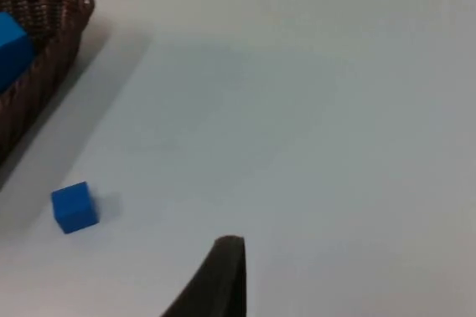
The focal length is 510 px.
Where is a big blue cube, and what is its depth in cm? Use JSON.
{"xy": [15, 43], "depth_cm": 50.2}
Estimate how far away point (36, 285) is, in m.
0.404
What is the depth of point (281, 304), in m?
0.391
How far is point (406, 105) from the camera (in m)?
0.523
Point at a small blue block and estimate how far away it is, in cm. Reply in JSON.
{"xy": [73, 206], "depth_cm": 42.1}
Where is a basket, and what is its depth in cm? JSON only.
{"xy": [53, 12], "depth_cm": 56.5}
